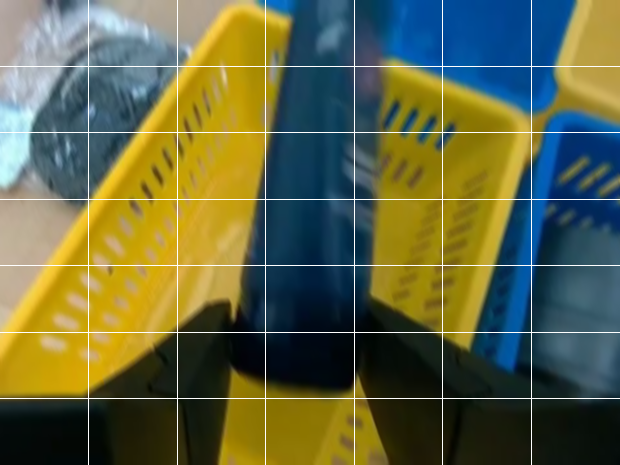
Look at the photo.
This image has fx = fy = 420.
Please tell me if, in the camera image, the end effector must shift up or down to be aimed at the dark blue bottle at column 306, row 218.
up
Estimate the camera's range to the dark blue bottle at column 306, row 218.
80 mm
